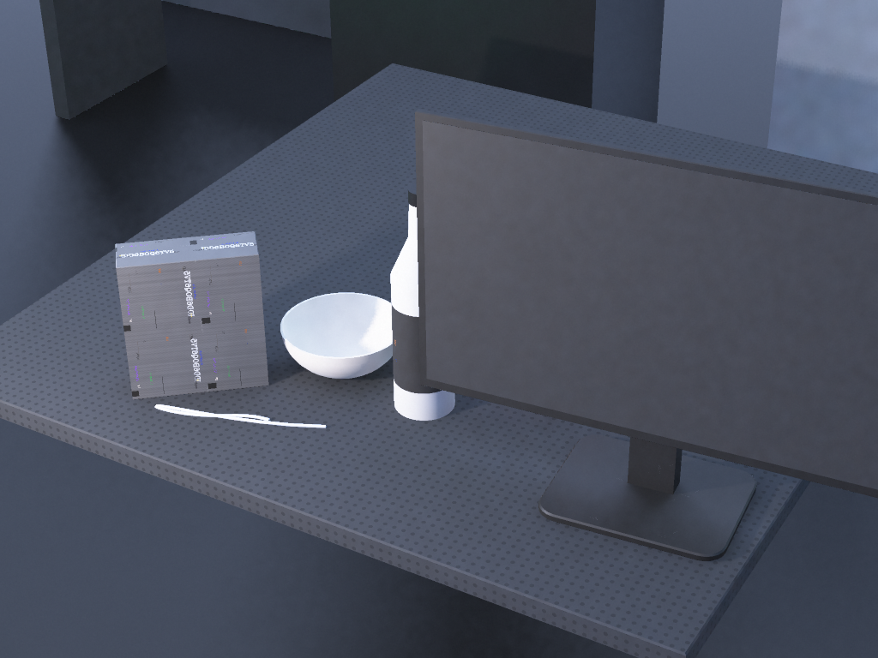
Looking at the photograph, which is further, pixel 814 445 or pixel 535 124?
pixel 535 124

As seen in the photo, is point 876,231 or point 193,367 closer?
point 876,231

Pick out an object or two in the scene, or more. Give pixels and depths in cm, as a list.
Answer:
- bowl (339, 334): 225.2 cm

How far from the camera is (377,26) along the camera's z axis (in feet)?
11.65

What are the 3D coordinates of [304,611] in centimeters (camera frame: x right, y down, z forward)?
(-22.3, 46.9, 283.8)

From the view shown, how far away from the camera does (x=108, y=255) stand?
2.46m

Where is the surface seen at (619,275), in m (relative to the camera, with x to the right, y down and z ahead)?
(0.193, -0.057, 1.827)

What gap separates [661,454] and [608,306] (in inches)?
7.80

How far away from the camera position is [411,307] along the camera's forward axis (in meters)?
2.02

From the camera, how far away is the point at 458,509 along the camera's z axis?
195.4cm

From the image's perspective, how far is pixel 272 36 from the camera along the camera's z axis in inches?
194.22

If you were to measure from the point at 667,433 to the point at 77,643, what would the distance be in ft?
4.18

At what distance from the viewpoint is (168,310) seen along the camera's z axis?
6.853 feet

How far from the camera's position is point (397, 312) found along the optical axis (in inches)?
80.23

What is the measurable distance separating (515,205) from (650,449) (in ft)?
1.07

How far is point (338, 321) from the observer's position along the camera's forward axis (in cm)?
225.6

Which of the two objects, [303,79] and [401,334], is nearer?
[401,334]

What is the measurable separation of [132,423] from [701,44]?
311.1cm
